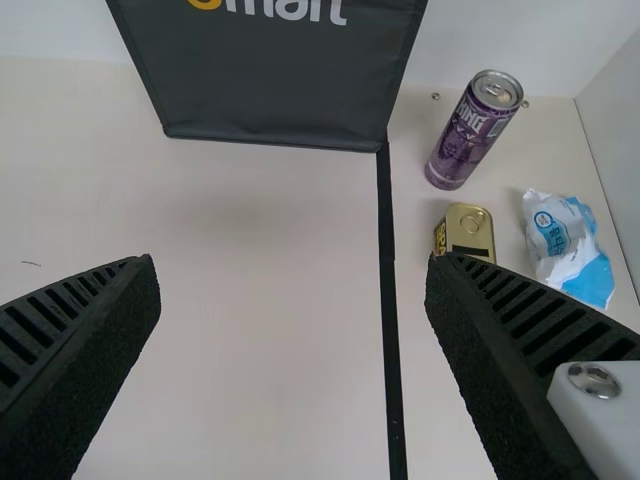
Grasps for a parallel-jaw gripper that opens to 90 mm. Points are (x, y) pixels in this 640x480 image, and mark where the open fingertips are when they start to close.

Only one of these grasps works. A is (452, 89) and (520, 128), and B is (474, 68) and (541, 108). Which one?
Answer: A

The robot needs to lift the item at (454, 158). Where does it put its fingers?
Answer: [[452, 93], [517, 127]]

